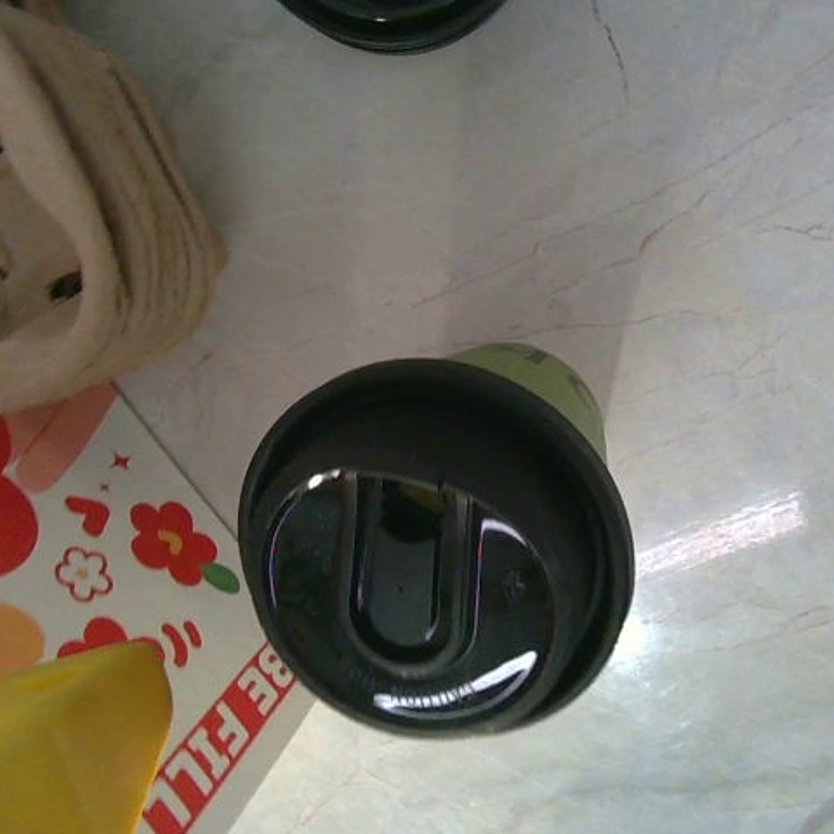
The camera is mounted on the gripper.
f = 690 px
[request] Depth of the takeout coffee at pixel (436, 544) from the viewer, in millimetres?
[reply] 130 millimetres.
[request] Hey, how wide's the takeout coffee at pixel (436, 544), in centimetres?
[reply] 8 centimetres.
